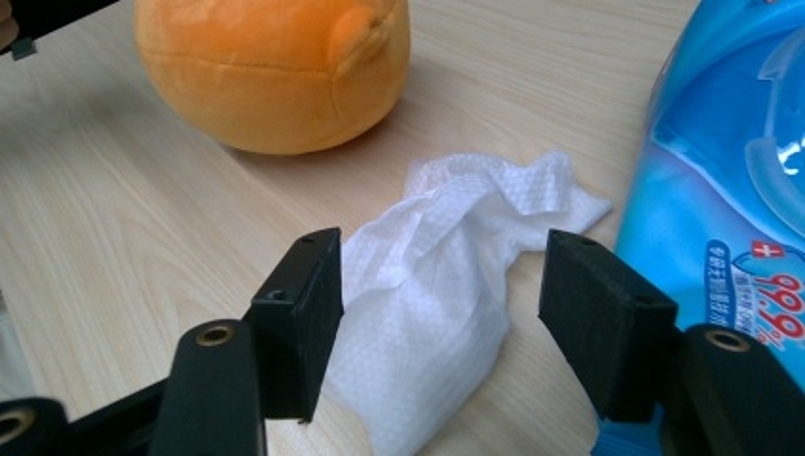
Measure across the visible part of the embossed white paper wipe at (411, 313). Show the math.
Actual span ~ 14.0 cm
Edges: (336, 400), (552, 153)
Span in pixels = sqrt((552 - 336)**2 + (400 - 153)**2) = 328 px
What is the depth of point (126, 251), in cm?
22.6
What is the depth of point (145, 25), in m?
0.18
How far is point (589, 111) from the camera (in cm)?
23.4
